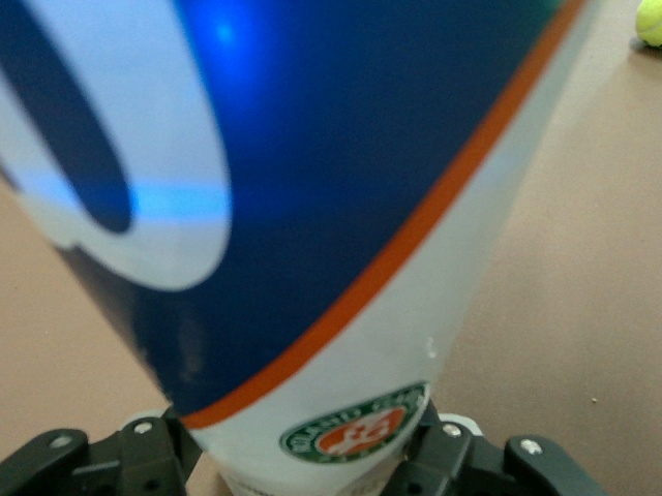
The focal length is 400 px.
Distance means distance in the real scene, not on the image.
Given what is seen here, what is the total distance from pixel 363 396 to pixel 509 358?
147 mm

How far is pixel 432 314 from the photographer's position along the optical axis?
0.085m

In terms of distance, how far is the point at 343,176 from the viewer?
0.070 meters

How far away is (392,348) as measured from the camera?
0.249ft

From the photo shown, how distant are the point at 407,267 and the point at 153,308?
39mm

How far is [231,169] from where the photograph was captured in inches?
2.66

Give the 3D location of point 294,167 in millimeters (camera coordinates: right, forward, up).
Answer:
(-6, 58, 12)

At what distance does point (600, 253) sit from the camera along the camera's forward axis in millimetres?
245

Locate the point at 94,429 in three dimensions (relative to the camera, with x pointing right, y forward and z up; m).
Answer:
(-0.111, 0.185, -0.082)

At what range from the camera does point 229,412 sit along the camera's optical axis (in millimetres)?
84

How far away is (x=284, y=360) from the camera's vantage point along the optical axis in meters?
0.069

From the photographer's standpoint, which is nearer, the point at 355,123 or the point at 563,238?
the point at 355,123

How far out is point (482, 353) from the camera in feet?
0.668

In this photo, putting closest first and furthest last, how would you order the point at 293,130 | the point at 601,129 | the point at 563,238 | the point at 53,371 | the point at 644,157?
the point at 293,130 → the point at 53,371 → the point at 563,238 → the point at 644,157 → the point at 601,129

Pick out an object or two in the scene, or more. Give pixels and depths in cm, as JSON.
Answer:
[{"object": "can", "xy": [310, 207], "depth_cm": 5.4}]

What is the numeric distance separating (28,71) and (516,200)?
0.277m

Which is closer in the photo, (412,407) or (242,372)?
(242,372)
